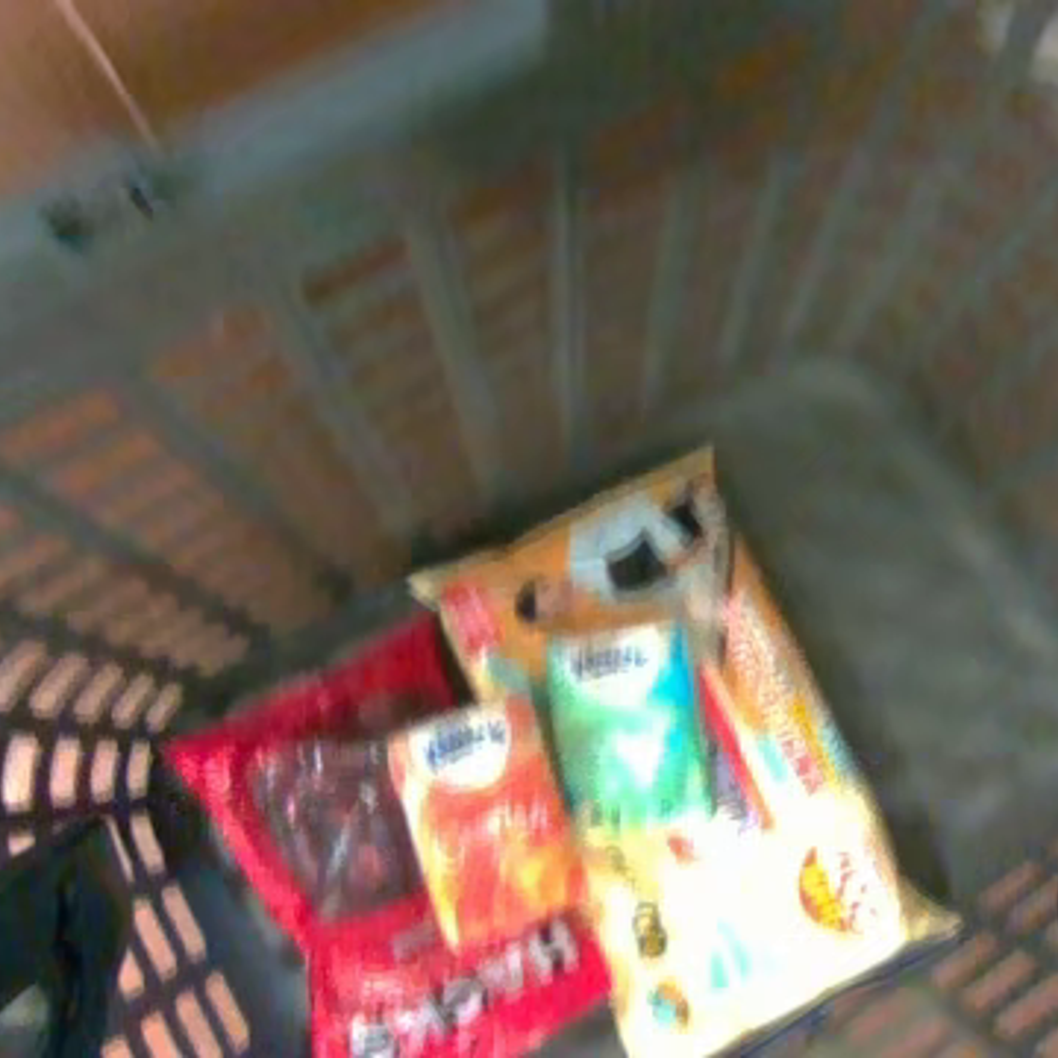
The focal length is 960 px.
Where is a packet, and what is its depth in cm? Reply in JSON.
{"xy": [471, 768], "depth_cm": 34.7}
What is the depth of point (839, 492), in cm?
41.6
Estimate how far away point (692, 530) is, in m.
0.397
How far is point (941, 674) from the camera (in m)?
0.405
